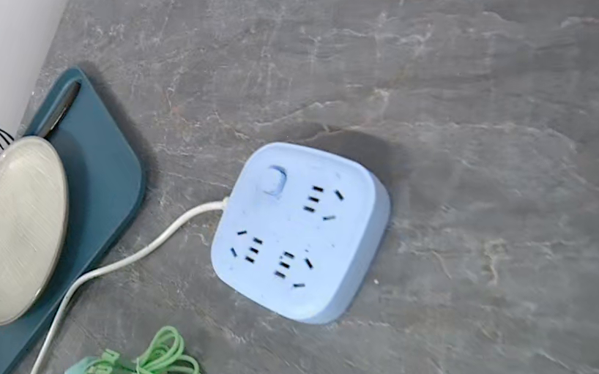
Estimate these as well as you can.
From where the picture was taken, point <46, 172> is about 0.476 m away.
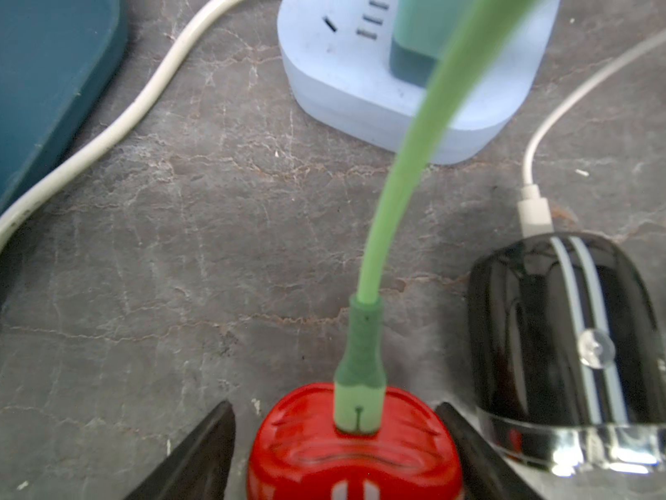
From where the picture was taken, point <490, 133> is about 0.102 m away.
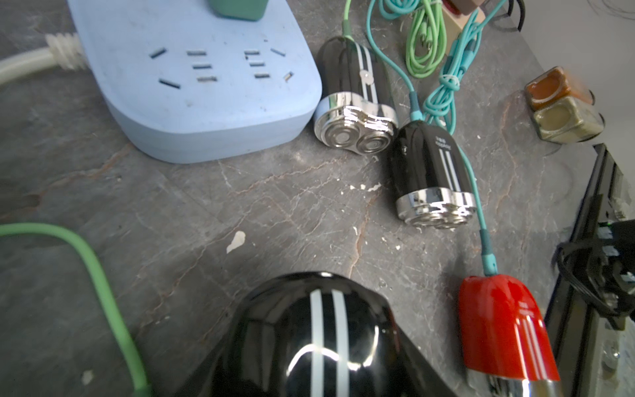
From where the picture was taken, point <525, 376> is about 0.119 m away.
